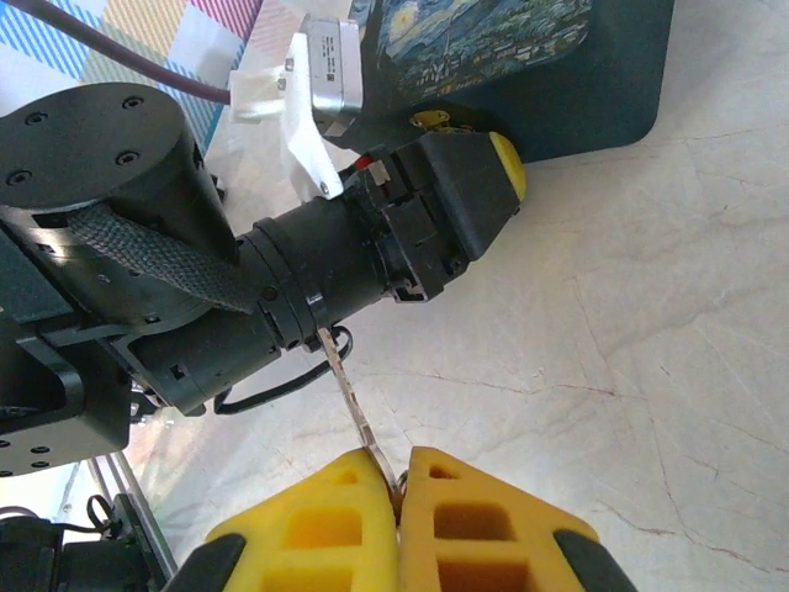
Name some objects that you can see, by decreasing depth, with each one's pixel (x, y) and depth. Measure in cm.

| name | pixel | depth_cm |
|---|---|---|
| colorful checkered cloth | [200, 40] | 71.4 |
| dark green painted box | [557, 78] | 18.6 |

